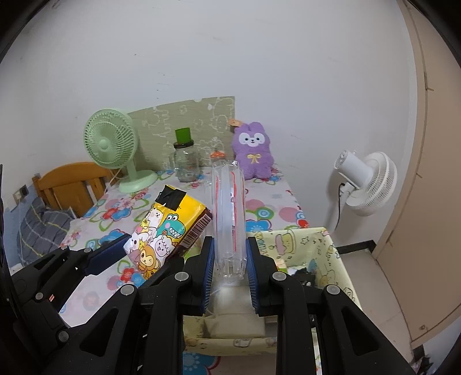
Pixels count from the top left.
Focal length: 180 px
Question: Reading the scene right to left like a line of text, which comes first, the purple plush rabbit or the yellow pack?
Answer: the purple plush rabbit

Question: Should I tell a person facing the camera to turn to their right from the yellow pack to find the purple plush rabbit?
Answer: no

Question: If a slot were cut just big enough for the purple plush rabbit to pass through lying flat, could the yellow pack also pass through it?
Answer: yes

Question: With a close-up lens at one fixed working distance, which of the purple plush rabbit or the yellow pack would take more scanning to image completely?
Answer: the purple plush rabbit

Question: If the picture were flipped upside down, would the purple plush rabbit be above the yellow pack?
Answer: no

